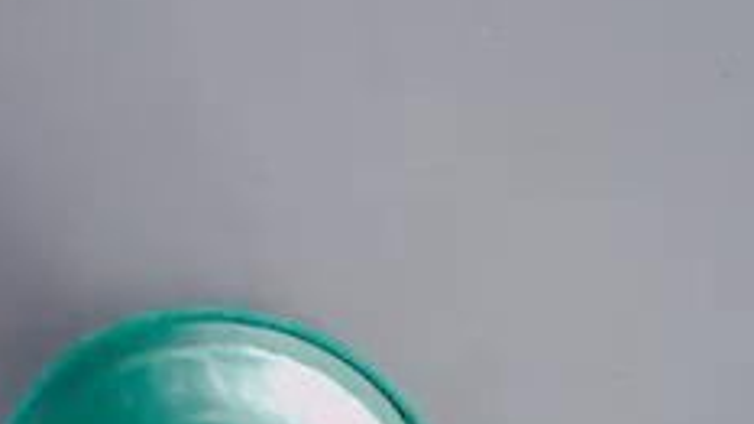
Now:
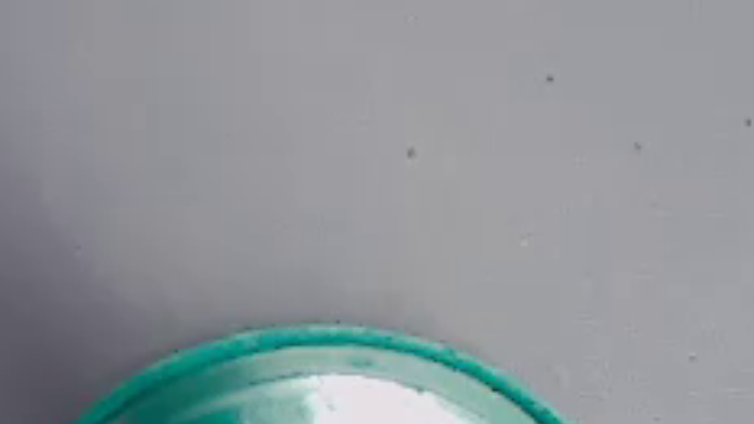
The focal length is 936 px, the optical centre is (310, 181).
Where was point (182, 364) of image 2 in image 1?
[103, 336]
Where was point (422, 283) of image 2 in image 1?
[279, 274]
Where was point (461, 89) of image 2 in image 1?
[305, 131]
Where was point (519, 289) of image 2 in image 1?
[353, 278]
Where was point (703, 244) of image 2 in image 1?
[508, 241]
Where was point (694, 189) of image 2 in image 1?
[498, 198]
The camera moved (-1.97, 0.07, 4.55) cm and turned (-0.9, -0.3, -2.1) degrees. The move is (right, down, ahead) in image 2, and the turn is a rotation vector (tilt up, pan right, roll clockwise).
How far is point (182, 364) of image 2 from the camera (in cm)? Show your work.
In image 1: (103, 336)
Lens distortion: too large to triangulate
Depth by eye ≈ 11.0 cm
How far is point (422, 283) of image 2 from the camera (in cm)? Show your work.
In image 1: (279, 274)
Lens distortion: small
With the camera's turn undone = (279, 274) rotated by (0.9, 0.3, 2.1) degrees = (281, 258)
Shift in x = 281 - 422 = -141 px
Pixels from centre = 281 - 310 = -29 px
Depth = (focal length · move right - pixels from centre · move ahead) / shift = (936 · (-1.97) - (-29) · 4.55) / (-141) = (-1843.92 - (-131.95)) / (-141) = -1711.97 / (-141) = 12.1 cm
